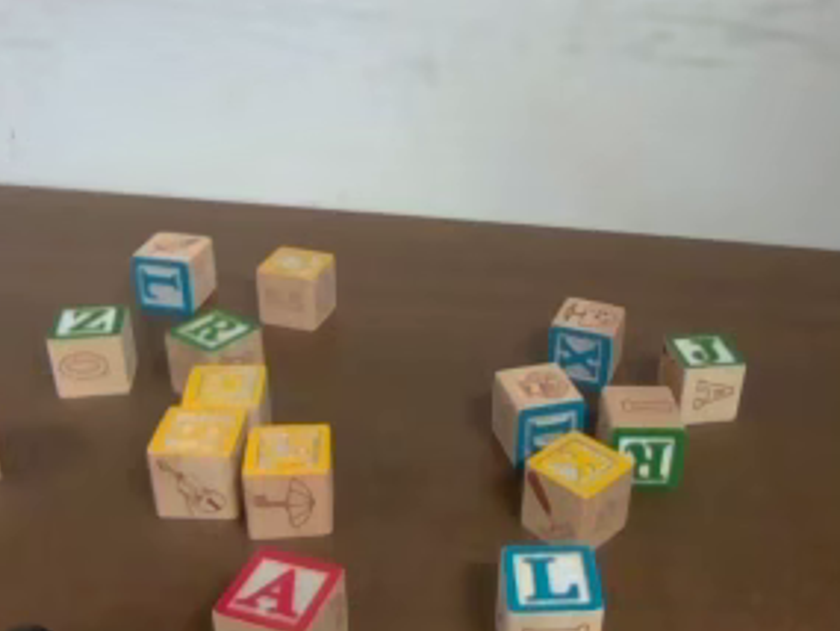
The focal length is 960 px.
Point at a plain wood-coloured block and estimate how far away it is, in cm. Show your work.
Position in the image: (296, 278)
Edges: (296, 249), (296, 328)
Size in pixels = 328 - 249 = 79 px
Actual size ~ 4.1 cm
Distance = focal length * actual size / size in pixels = 960 * 4.1 / 79 = 49.8 cm
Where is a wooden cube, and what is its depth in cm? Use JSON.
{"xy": [284, 602], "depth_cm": 28.5}
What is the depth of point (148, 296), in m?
0.494
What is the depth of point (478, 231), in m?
0.618
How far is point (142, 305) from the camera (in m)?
0.498
